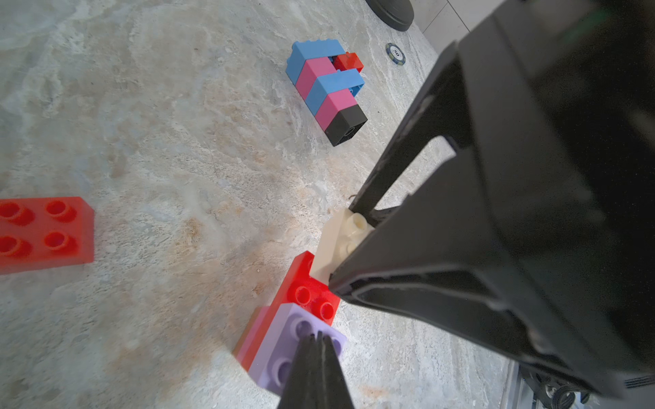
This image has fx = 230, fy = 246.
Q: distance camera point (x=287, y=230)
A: 18.6 cm
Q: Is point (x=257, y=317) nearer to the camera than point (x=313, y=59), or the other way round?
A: Point (x=257, y=317)
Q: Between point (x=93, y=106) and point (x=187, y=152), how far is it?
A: 6.0 cm
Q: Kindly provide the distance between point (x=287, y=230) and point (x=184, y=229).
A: 7.2 cm
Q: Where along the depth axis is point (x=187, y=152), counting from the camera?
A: 16.9 cm
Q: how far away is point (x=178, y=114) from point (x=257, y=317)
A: 15.3 cm
